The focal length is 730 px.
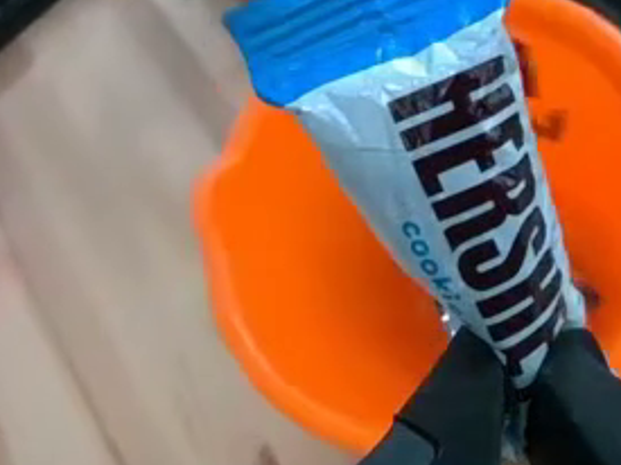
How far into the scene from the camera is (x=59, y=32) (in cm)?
55.8

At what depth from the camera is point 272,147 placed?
11.45 inches

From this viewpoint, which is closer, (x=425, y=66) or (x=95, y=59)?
(x=425, y=66)

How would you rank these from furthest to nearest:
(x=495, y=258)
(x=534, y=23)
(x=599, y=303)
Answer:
(x=599, y=303)
(x=534, y=23)
(x=495, y=258)

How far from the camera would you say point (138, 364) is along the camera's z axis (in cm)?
43.9

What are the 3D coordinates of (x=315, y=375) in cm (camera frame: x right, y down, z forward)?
(0.3, 4.9, 25.5)

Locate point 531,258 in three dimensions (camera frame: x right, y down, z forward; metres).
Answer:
(0.029, 0.003, 0.092)

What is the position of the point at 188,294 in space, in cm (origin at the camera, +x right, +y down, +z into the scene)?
(-6.6, 3.5, 43.9)

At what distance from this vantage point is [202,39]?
19.61 inches

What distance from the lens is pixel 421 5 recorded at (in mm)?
83

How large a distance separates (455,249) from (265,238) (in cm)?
20.2

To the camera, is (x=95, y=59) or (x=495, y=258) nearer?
(x=495, y=258)

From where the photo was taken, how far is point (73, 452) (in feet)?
1.441

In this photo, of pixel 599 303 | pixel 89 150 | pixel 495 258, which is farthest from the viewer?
pixel 89 150

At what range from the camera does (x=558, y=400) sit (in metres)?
0.077

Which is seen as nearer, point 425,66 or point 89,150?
point 425,66

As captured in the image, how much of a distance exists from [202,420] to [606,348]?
0.847ft

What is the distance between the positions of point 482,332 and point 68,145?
0.463 meters

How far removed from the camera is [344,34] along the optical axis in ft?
0.277

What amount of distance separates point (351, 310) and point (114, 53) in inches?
11.62

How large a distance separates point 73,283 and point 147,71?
14.4 centimetres

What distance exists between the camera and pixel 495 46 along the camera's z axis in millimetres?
84
